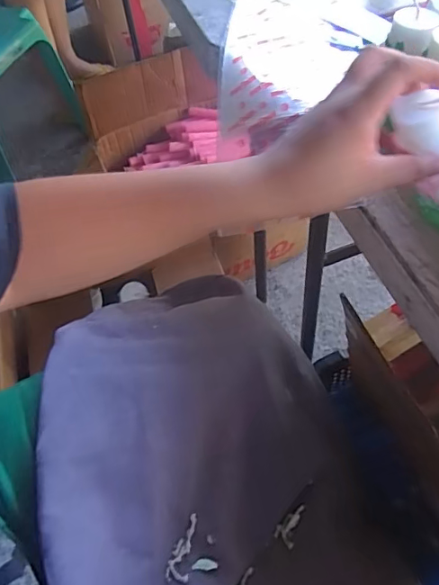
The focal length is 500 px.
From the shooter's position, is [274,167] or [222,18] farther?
[222,18]

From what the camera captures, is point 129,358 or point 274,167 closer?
point 274,167

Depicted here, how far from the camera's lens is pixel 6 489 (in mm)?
473

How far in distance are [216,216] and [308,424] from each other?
325mm

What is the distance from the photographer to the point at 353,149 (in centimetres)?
29.4

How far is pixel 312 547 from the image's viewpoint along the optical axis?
19.80 inches

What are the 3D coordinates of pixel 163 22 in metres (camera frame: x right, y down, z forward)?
(-0.189, -0.917, 1.560)

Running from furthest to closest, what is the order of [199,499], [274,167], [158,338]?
[158,338], [199,499], [274,167]

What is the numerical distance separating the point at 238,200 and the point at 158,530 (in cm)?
29.4

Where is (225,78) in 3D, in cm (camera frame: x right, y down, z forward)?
(0.7, -23.4, 51.0)

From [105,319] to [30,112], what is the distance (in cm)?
126.6

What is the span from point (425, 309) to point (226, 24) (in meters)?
0.399

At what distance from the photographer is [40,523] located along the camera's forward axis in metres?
0.433

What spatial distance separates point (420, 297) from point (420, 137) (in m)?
0.119

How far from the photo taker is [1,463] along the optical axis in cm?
48.6

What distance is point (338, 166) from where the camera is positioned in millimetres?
298

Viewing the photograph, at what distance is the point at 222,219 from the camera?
32.8 centimetres

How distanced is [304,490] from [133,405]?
19.2 cm

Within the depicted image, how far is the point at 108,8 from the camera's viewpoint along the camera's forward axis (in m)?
1.571

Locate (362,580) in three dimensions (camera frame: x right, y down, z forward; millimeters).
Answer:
(120, 225, 464)

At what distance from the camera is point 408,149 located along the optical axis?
31.6 centimetres

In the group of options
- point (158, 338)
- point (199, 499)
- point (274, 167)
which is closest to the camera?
point (274, 167)
